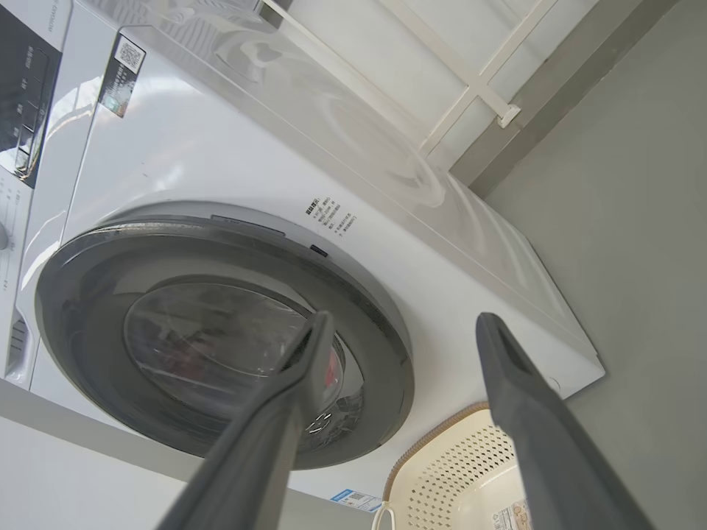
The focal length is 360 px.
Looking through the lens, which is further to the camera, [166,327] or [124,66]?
[166,327]

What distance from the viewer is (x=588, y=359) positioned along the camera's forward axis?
446 millimetres

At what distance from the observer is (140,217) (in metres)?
0.35

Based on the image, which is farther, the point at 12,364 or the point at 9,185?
the point at 12,364

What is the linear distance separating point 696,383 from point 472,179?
0.75 meters

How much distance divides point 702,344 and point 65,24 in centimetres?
73.9

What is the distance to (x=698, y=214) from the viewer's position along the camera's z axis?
1.557 feet

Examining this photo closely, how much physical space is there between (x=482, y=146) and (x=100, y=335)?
1.01 m

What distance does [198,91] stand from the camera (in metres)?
0.32

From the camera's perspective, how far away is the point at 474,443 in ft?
1.75

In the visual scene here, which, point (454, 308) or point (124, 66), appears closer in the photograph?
point (124, 66)

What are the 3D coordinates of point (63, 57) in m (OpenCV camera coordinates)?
(-0.247, -0.177, 0.320)

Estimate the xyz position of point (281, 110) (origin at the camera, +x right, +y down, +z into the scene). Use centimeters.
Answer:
(-7.4, -16.2, 38.4)

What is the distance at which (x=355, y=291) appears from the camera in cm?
36.3

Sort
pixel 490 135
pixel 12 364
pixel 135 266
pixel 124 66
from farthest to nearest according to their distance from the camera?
pixel 490 135 → pixel 12 364 → pixel 135 266 → pixel 124 66

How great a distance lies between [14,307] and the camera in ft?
1.62

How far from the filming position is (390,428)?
48.7 centimetres

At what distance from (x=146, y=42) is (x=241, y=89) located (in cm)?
8.1

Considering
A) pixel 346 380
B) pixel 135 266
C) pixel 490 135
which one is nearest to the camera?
pixel 135 266

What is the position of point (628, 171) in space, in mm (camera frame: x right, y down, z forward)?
(525, -180, 632)

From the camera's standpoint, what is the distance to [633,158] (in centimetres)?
63.6

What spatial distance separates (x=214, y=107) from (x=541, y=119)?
0.88 meters

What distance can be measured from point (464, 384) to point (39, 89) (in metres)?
0.56
